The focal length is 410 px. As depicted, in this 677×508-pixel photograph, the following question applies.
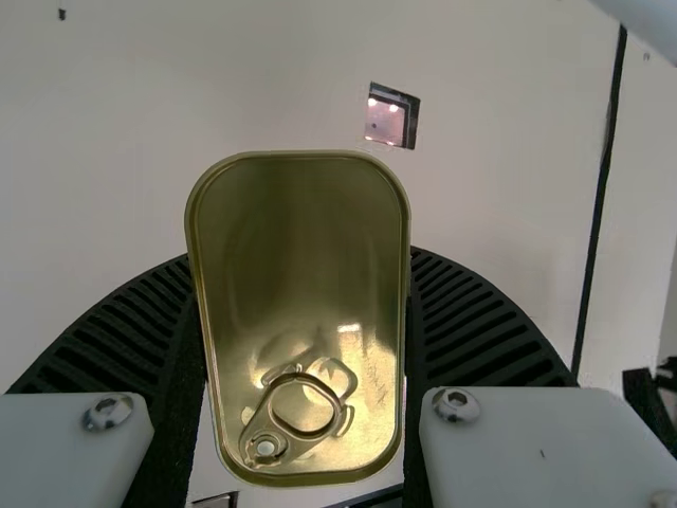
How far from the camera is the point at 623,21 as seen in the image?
59.5cm

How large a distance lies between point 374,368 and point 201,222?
0.196ft

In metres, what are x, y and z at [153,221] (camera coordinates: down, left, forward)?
(-0.018, 0.128, 0.285)

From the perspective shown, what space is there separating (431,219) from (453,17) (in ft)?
0.67

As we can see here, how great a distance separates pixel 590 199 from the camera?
580 mm

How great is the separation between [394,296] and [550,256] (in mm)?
505

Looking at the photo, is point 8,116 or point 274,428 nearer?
point 274,428

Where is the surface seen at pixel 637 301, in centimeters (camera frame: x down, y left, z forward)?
(9.1, -50.7, 69.3)

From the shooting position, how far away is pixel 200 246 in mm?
104

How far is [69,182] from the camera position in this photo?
0.846 ft

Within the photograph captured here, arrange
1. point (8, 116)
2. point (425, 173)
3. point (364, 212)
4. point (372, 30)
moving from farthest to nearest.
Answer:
point (425, 173) → point (372, 30) → point (8, 116) → point (364, 212)

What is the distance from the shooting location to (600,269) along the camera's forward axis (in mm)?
615

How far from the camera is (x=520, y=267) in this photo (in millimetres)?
508

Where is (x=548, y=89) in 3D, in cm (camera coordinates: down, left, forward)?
(-19.4, -25.8, 50.3)

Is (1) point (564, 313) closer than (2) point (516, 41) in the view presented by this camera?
No

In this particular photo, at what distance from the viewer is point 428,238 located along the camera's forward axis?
422 mm

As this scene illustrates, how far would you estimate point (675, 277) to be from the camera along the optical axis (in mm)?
756

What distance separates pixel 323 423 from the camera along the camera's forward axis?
11.3 centimetres

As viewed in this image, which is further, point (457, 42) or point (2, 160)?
point (457, 42)

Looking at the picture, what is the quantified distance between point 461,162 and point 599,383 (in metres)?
0.47

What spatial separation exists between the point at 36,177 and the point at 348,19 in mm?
266

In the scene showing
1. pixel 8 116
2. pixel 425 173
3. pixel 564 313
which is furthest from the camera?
pixel 564 313

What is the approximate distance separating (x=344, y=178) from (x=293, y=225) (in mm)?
18
